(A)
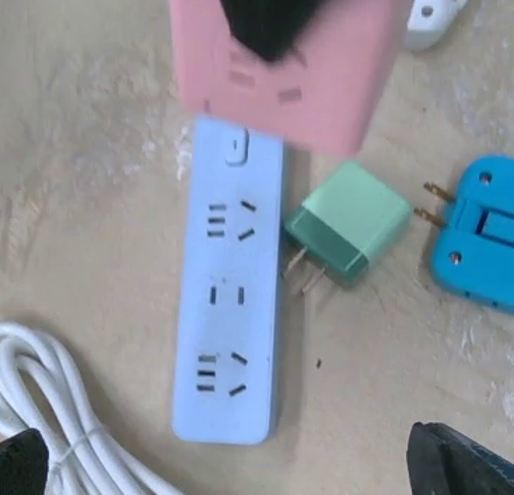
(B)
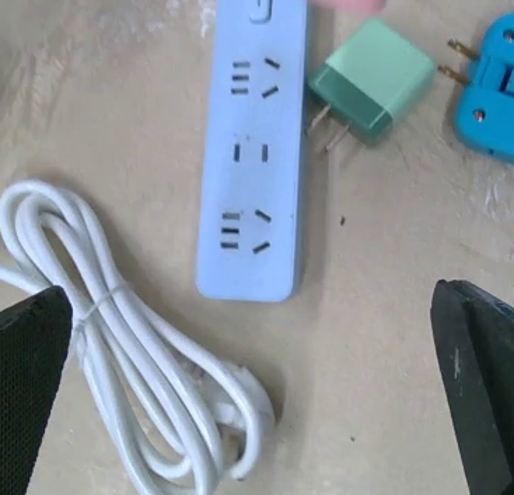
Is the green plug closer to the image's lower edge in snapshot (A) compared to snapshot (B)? yes
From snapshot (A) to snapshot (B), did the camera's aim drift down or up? down
